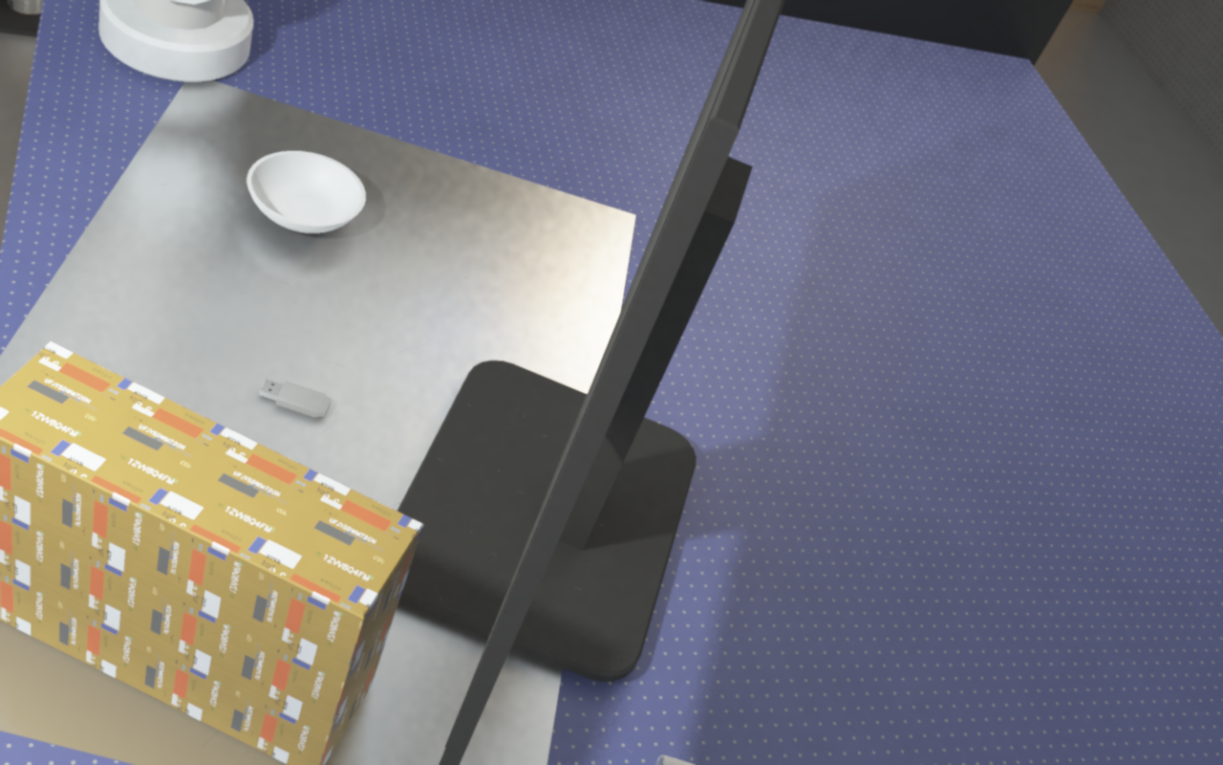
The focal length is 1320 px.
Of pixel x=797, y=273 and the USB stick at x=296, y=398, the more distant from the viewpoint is pixel x=797, y=273.
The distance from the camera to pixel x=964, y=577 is 93.4 centimeters.
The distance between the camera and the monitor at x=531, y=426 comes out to 89.4 centimeters.
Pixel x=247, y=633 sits 62.5 centimeters from the camera.
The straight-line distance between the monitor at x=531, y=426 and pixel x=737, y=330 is 23.0 centimeters.
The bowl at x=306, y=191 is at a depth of 100.3 centimeters.
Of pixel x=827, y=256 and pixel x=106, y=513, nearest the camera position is pixel x=106, y=513.
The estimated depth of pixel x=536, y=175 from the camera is 111.4 centimeters.
